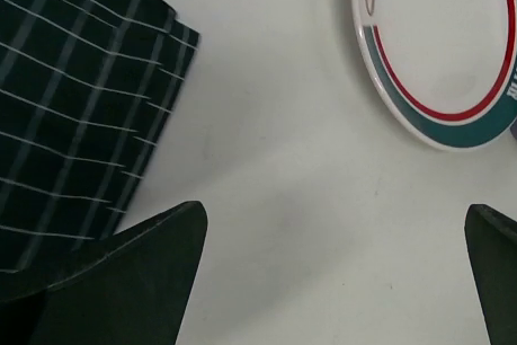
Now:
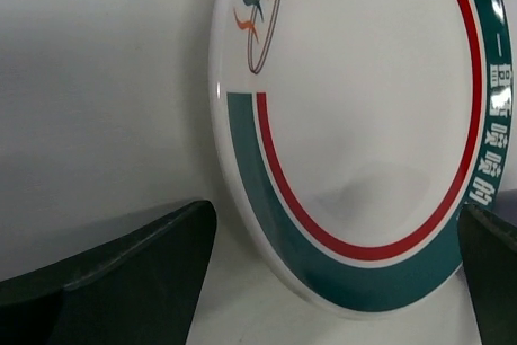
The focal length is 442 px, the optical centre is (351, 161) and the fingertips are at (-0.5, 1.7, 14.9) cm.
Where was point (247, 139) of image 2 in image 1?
[373, 51]
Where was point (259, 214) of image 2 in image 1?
[386, 89]
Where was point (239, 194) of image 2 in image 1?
[377, 81]
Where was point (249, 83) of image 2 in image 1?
[369, 21]
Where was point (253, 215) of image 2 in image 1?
[383, 89]
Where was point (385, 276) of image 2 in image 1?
[461, 129]
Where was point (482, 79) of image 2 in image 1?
out of view
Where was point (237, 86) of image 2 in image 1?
[365, 23]
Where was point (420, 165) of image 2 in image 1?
[475, 60]
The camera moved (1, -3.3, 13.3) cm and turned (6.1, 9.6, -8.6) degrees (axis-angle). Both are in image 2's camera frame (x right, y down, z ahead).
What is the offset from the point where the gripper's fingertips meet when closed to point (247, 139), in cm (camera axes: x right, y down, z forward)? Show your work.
Match in image 1: (373, 51)
Lens distortion: small
Without the rotation = (373, 51) rotated by (-6.1, -9.6, 8.6) degrees = (312, 98)
Shift in x = 312 - 247 = 65 px
Pixels from centre = 312 - 351 = -39 px
Depth = (focal length * move right - pixels from centre * move ahead) / shift = (442 * 1 - (-39) * 13.3) / 65 = (442 - (-518.7)) / 65 = 960.7 / 65 = 14.8 cm
Right of the camera = (x - centre x) * depth / focal length = (247 - 351) * 14.8 / 442 = -3.5 cm
Down from the camera = (y - centre y) * depth / focal length = (139 - 161) * 14.8 / 442 = -0.7 cm
From the fingertips = (right, down, depth) - fingertips = (-3.5, -0.7, 14.8) - (-0.5, 1.7, 14.9) = (-3.0, -2.4, -0.1) cm
Between the fingers? no
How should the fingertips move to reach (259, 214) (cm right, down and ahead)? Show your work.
Match in image 1: (386, 89)
Lens distortion: small
Without the rotation = (386, 89) rotated by (-6.1, -9.6, 8.6) degrees = (319, 137)
Shift in y = 137 - 214 = -77 px
Pixels from centre = 137 - 161 = -24 px
Depth = (focal length * move down - pixels from centre * move ahead) / shift = (442 * (-3.3) - (-24) * 13.3) / (-77) = (-1458.6 - (-319.2)) / (-77) = -1139.4 / (-77) = 14.8 cm
Right of the camera = (x - centre x) * depth / focal length = (259 - 351) * 14.8 / 442 = -3.1 cm
Down from the camera = (y - centre y) * depth / focal length = (214 - 161) * 14.8 / 442 = 1.8 cm
From the fingertips = (right, down, depth) - fingertips = (-3.1, 1.8, 14.8) - (-0.5, 1.7, 14.9) = (-2.6, 0.1, -0.1) cm
Between the fingers? maybe
